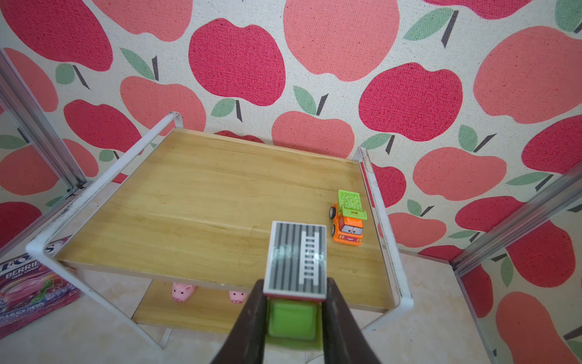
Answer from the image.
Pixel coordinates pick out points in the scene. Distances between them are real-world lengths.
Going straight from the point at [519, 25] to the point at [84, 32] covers 73.4 centimeters.
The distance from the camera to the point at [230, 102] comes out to 43.3 centimeters.
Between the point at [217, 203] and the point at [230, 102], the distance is 27.5 centimeters.
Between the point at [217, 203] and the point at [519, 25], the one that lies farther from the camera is the point at [519, 25].
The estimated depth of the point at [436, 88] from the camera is 36.9 centimeters.
